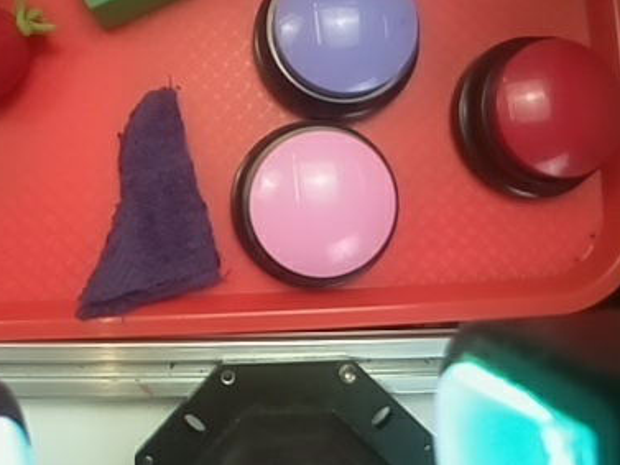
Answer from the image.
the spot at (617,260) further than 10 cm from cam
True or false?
true
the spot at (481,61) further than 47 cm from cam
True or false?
false
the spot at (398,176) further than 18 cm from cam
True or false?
true
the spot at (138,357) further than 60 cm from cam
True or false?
false
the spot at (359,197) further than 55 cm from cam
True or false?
false
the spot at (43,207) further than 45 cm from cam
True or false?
false
